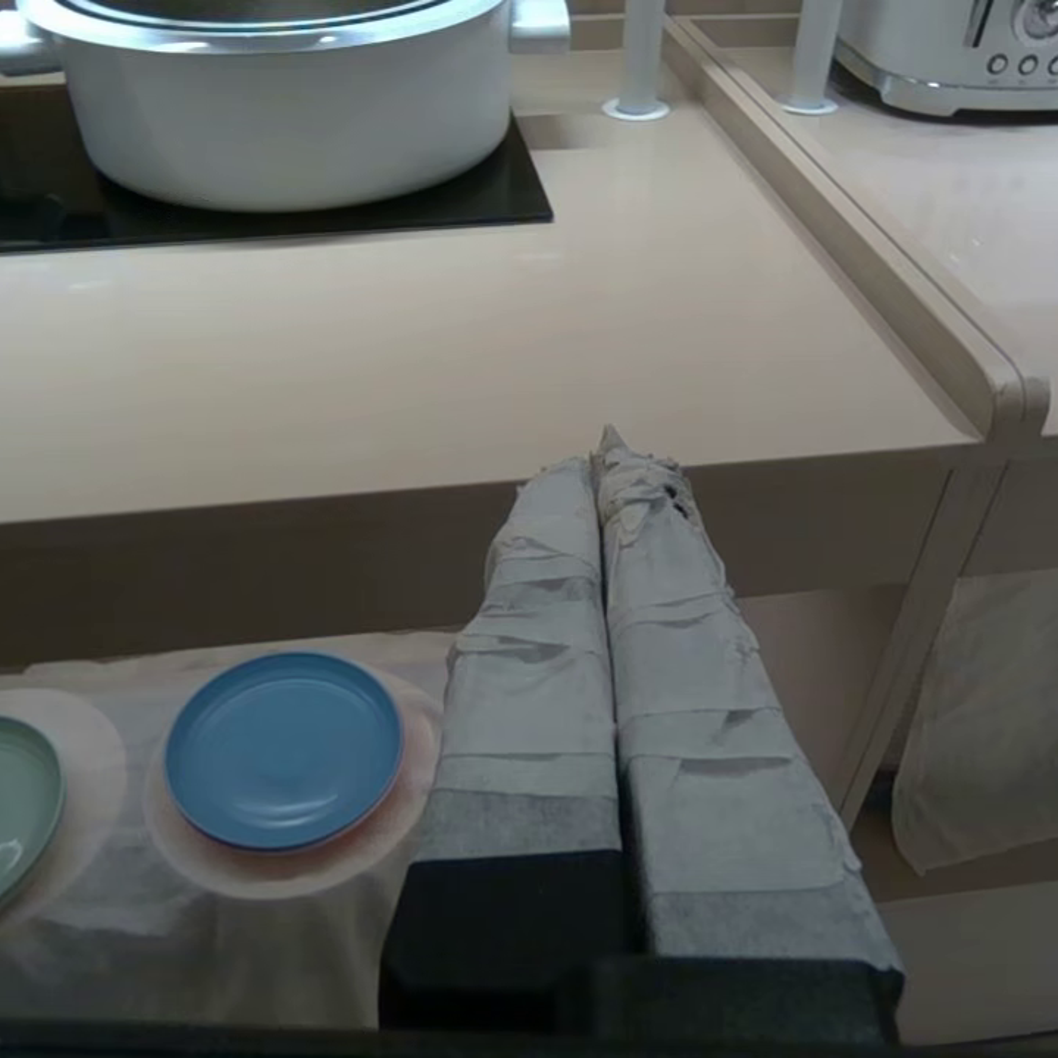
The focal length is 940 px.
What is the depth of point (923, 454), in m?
0.432
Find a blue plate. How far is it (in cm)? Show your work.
Location: (282, 758)
Endpoints: (171, 789), (397, 714)
Span in pixels = √((397 − 171)² + (789 − 714)²) = 238 px
Physical span ≈ 18.6 cm
Depth = focal length × physical span ÷ span in pixels = 940 × 18.6 ÷ 238 = 73.5 cm
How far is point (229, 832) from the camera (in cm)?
71.3
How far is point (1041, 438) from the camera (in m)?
0.438
